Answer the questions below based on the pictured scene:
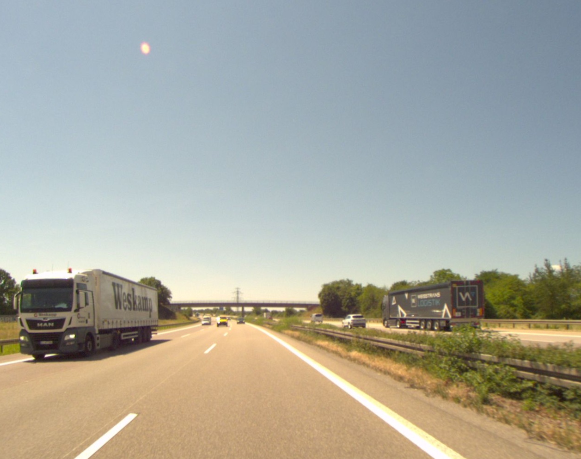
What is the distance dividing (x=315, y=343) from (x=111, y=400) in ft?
50.3

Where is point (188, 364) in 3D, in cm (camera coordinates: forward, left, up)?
(1405, 365, -472)

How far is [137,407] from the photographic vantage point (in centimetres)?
726

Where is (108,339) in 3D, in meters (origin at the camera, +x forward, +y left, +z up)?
(19.65, 9.11, -5.35)

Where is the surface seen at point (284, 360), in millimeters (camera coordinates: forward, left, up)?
(14645, 217, -4679)

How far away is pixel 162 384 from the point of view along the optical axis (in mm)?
9867

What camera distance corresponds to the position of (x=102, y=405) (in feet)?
24.9

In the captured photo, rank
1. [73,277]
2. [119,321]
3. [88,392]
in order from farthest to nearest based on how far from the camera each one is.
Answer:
[119,321], [73,277], [88,392]

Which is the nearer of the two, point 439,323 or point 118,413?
point 118,413

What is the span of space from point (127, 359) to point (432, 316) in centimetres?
2733

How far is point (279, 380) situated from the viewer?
33.3 feet

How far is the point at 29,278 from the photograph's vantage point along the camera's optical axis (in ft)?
55.0

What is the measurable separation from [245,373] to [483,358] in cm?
624

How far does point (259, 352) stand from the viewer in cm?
1838

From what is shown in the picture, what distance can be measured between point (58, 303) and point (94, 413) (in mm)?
13471

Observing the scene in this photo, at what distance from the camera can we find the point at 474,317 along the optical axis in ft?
101

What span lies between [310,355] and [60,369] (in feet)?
30.7

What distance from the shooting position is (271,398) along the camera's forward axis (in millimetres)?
7946

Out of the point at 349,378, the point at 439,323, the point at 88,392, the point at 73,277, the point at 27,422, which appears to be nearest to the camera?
the point at 27,422

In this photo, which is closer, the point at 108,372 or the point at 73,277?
the point at 108,372

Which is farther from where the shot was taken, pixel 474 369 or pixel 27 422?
pixel 474 369

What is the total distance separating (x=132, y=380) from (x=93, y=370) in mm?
3118

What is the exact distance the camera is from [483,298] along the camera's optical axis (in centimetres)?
3115
